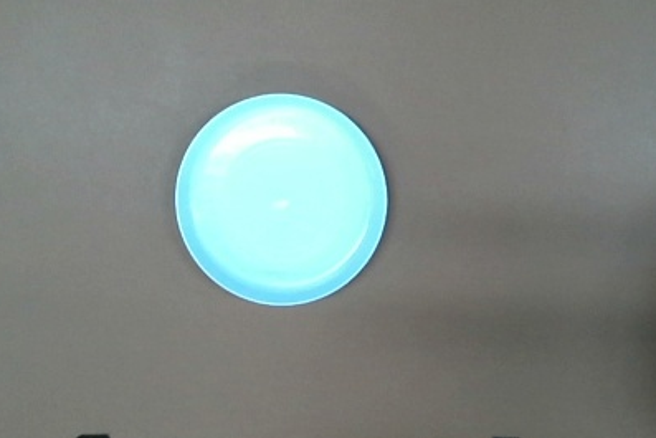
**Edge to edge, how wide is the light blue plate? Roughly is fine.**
about 0.19 meters

